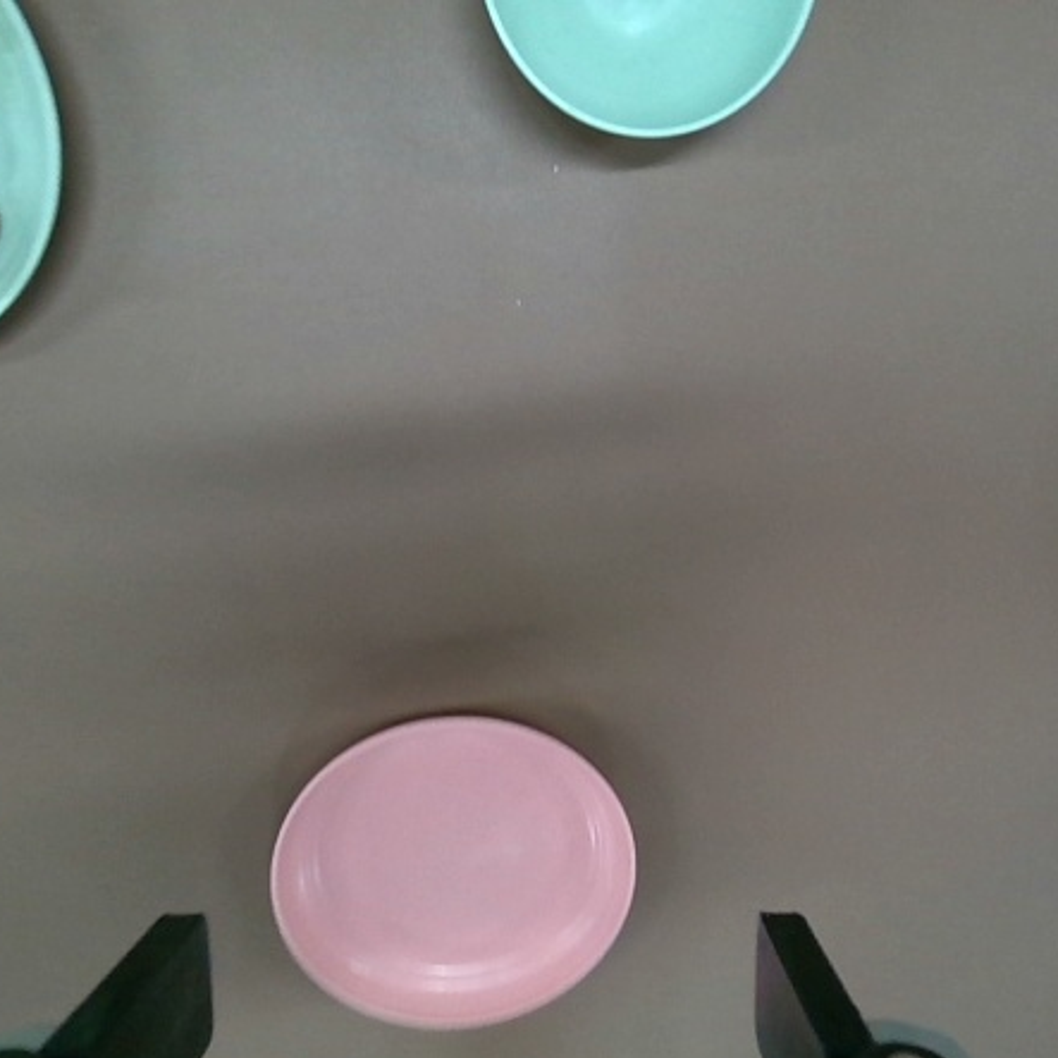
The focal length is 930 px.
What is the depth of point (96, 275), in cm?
40.7
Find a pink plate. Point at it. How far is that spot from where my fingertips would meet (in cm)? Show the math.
Where the fingertips would meet: at (486, 933), depth ≈ 16.4 cm
Pink plate: at (454, 860), depth ≈ 52.3 cm
Ahead = object depth - fingertip depth = 52.3 - 16.4 = 35.9 cm
Right of the fingertips ≈ -4.1 cm
Down from the fingertips ≈ 9.5 cm
Straight-line distance = √(ahead² + right² + down²) = √(35.9² + (-4.1)² + 9.5²) = 37.4 cm
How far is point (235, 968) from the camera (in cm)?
53.3
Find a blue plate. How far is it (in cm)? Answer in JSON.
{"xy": [3, 94], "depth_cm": 37.7}
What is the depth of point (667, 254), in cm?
43.3
